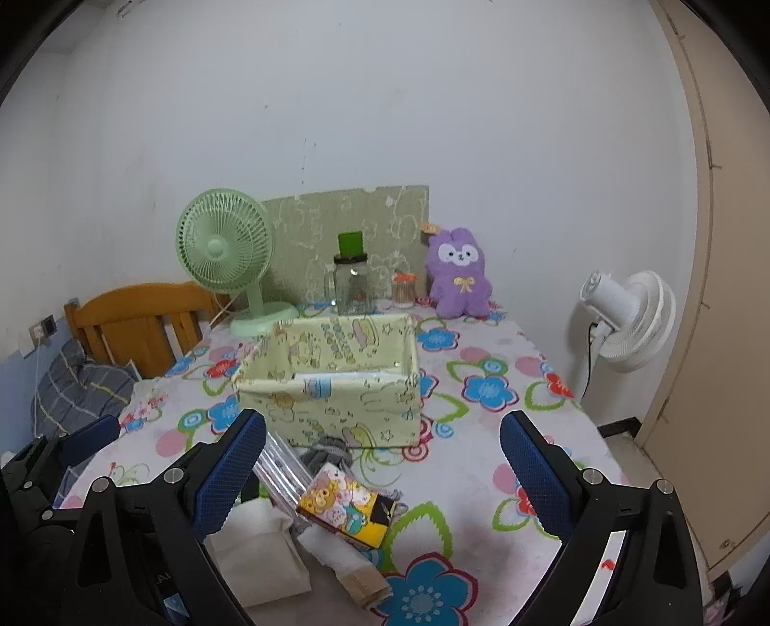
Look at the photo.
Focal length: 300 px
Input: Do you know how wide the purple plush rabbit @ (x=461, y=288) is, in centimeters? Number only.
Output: 11.8
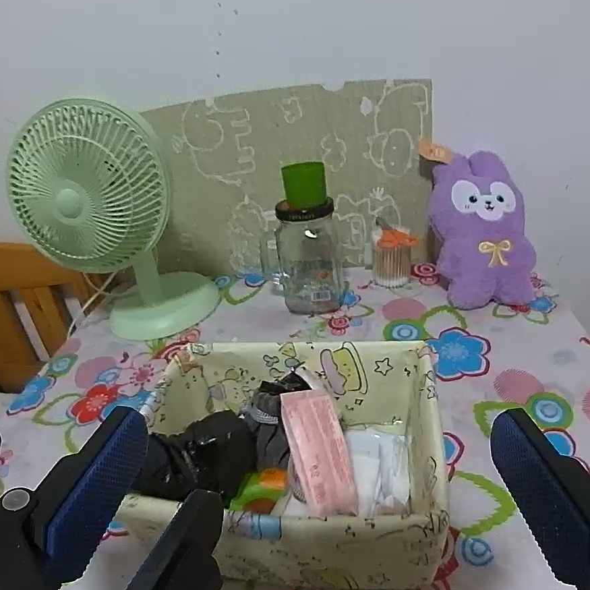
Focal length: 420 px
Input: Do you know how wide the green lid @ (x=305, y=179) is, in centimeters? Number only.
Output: 4.8
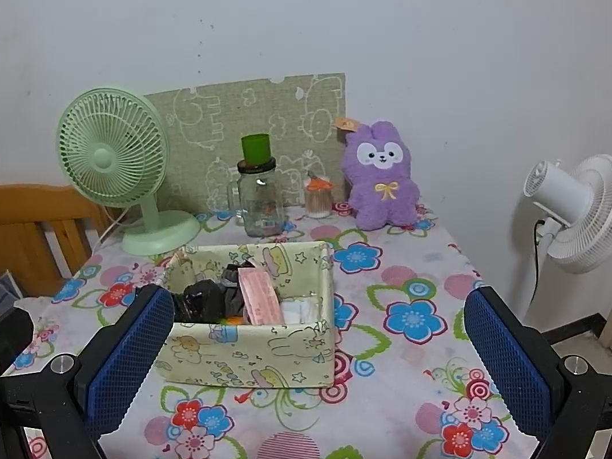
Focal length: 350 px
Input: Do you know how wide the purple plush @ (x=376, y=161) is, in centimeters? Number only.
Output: 11.9
